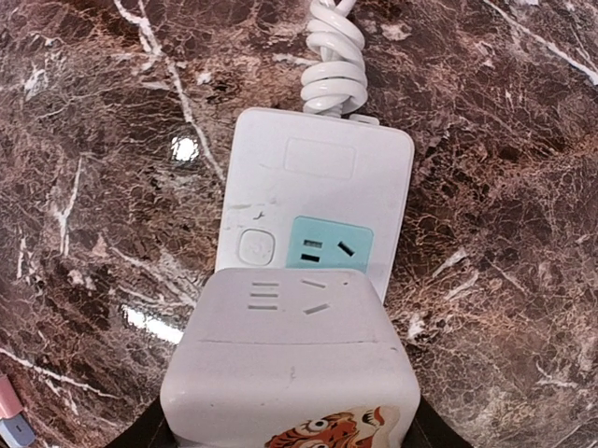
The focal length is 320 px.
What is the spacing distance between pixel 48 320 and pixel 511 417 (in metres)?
0.36

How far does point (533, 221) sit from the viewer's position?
0.15 meters

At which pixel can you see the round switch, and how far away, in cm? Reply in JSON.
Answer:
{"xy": [254, 248], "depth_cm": 13.9}

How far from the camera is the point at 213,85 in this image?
0.16 metres

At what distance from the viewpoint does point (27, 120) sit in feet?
0.60

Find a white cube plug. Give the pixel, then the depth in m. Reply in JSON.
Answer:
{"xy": [285, 369], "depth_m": 0.061}

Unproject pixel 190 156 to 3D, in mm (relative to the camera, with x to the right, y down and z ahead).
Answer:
(-56, -38, 169)

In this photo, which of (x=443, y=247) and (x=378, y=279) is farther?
(x=443, y=247)

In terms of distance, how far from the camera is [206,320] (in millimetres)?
76

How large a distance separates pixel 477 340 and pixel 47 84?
344 millimetres

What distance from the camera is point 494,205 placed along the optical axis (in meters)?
0.15

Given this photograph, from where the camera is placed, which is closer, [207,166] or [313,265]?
[313,265]

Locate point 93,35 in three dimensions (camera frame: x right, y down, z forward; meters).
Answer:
(-0.139, -0.134, 0.169)

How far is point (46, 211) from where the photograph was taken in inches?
7.41

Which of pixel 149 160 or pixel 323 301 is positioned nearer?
pixel 323 301

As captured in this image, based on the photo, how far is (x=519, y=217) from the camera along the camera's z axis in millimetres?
150

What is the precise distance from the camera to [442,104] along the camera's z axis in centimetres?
14.9

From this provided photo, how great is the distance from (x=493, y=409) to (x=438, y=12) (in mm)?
254

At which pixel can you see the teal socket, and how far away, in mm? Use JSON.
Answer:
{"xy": [329, 245], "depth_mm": 134}

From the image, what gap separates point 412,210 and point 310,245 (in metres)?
0.06
